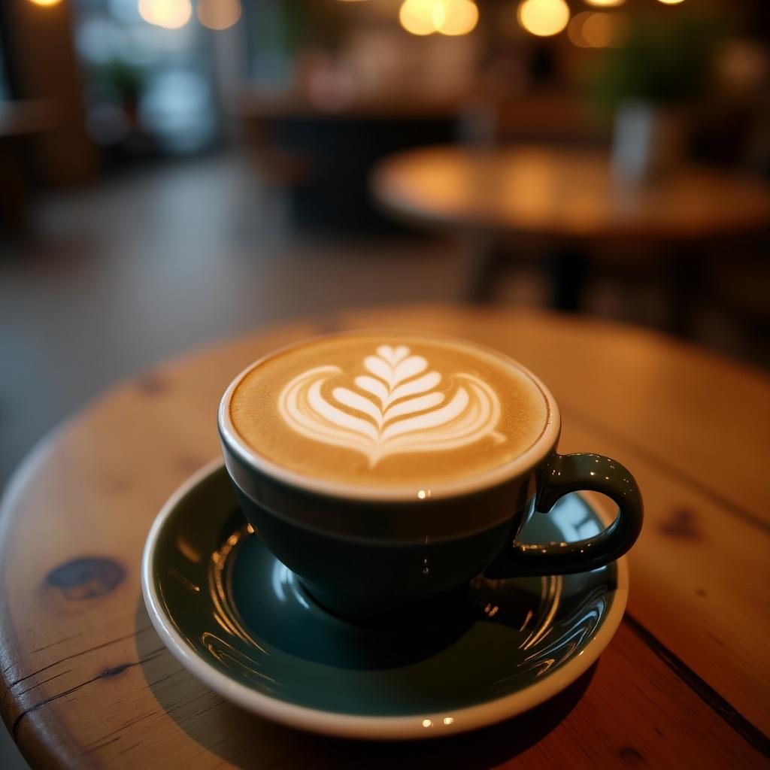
### In this image, is the green ceramic cup narrower than 100 millimeters? (yes/no)
yes

### What is the true length of the latte, not its size in pixels? Roughly is fine.
Around 105 millimeters long.

### What is the longest measurement of the cup rim seen at (x=399, y=489)? Roughly is fine.
It measures roughly 97 millimeters.

### What's the z-distance of the cup rim seen at (x=399, y=489) from the camera? Roughly is fine.
I'd say 286 millimeters.

### Need the green saucer's length. Roughly is fine.
142 millimeters, roughly.

